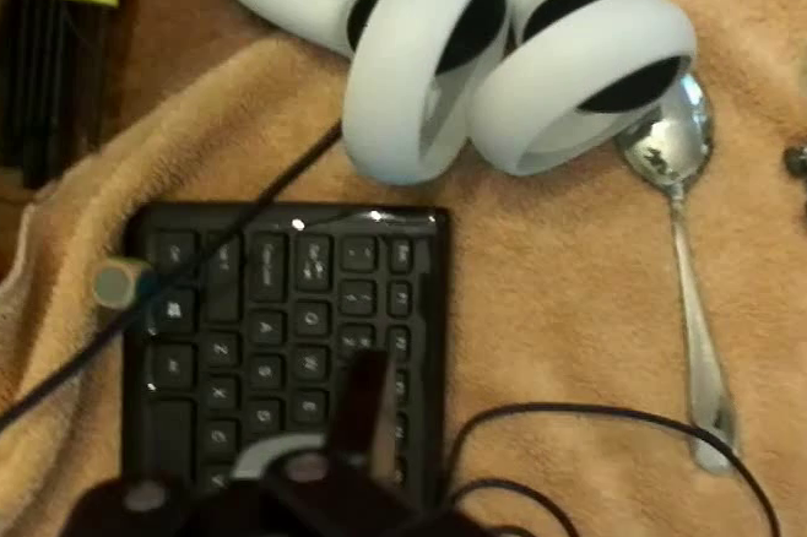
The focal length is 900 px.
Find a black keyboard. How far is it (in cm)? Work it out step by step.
Location: (326, 287)
Edge pixels: (125, 345), (444, 358)
Apparent size = sqrt((444 - 125)^2 + (358 - 345)^2) = 319 px
Actual size ≈ 13.5 cm
Distance from the camera = focal length * actual size / apparent size = 900 * 13.5 / 319 = 38.1 cm
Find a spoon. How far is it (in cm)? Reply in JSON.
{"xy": [665, 146], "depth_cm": 39.9}
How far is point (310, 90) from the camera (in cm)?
39.2
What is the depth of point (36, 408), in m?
0.364
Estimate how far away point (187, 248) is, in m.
0.377
